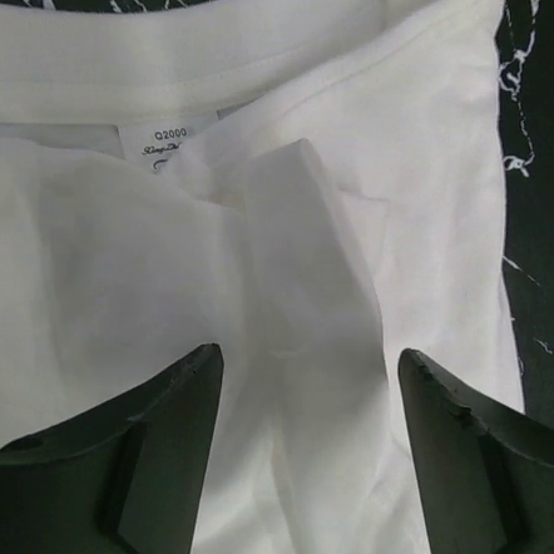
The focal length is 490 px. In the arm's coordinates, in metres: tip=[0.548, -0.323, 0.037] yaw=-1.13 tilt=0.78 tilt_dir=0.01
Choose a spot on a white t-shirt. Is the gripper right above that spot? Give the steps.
White t-shirt: pixel (316, 231)
Spot straight below the gripper: (305, 358)
Gap right in the image ≈ 0.004 m
Gap up in the image ≈ 0.040 m
Image right, in the arm's axes = (cos(yaw), sin(yaw)) = (cos(-1.13), sin(-1.13)) = (0.427, -0.904)
Image up, in the arm's axes = (-sin(yaw), cos(yaw)) = (0.904, 0.427)
Move = gap right × image right + gap up × image up = 0.004 × (0.427, -0.904) + 0.040 × (0.904, 0.427) = (0.038, 0.013) m
Goal = tip + move = (0.548, -0.323) + (0.038, 0.013) = (0.586, -0.310) m
Length of the move = √(0.038² + 0.013²) = 0.040 m
Lined up (within 0.02 m)? 0.040 ≥ 0.02, so no
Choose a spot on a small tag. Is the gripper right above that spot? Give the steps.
Small tag: pixel (152, 143)
Spot straight below the gripper: (305, 358)
Gap right in the image ≈ -0.041 m
Gap up in the image ≈ 0.065 m
Image right, in the arm's axes = (cos(yaw), sin(yaw)) = (cos(-1.13), sin(-1.13)) = (0.427, -0.904)
Image up, in the arm's axes = (-sin(yaw), cos(yaw)) = (0.904, 0.427)
Move = gap right × image right + gap up × image up = -0.041 × (0.427, -0.904) + 0.065 × (0.904, 0.427) = (0.041, 0.065) m
Goal = tip + move = (0.548, -0.323) + (0.041, 0.065) = (0.589, -0.258) m
Length of the move = √(0.041² + 0.065²) = 0.077 m
Lined up (within 0.02 m)? 0.077 ≥ 0.02, so no
